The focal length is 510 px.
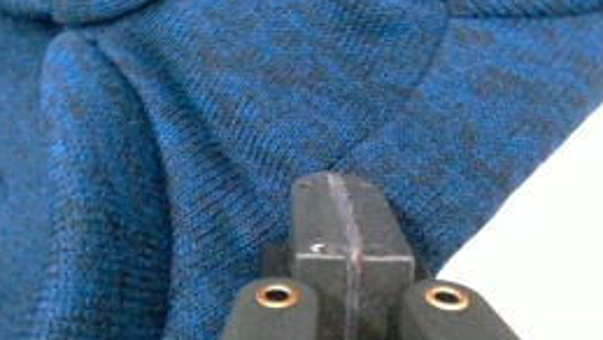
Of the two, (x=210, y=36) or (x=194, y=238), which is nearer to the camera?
(x=194, y=238)

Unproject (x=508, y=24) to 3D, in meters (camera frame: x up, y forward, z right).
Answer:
(0.036, 0.127, 0.051)

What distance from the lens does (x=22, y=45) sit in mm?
139

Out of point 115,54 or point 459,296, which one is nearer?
point 459,296

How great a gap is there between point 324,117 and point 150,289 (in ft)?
0.17

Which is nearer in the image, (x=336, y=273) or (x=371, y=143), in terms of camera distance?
(x=336, y=273)

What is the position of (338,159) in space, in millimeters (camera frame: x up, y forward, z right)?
(2, 111, 8)

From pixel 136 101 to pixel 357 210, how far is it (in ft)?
0.20

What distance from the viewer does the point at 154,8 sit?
0.13m

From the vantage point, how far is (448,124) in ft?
0.37

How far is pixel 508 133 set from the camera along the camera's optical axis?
4.35 inches

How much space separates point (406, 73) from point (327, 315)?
2.68 inches

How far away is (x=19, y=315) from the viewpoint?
3.82 inches

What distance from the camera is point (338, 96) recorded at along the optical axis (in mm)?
119

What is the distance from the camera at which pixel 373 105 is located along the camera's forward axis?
0.12 metres

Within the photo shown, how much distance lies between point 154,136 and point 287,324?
67mm

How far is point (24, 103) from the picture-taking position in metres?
0.12

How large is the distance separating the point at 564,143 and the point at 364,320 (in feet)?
0.23

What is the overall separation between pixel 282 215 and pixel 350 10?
56 millimetres

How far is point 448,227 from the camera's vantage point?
101mm

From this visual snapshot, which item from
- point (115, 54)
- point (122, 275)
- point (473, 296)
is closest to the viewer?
point (473, 296)

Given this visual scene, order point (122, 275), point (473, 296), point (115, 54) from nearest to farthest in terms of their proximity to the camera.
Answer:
point (473, 296), point (122, 275), point (115, 54)

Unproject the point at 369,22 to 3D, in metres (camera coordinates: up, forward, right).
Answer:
(0.037, 0.127, 0.017)
